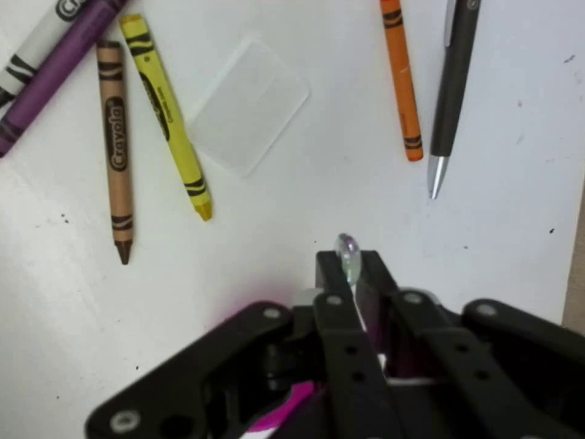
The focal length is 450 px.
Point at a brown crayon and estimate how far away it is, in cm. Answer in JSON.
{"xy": [108, 49], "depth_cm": 16.1}
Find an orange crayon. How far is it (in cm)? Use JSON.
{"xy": [389, 19], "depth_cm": 19.7}
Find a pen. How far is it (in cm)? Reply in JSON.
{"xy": [457, 49], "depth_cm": 21.1}
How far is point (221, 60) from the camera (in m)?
0.182
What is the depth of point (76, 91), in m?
0.168
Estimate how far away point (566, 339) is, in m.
0.107
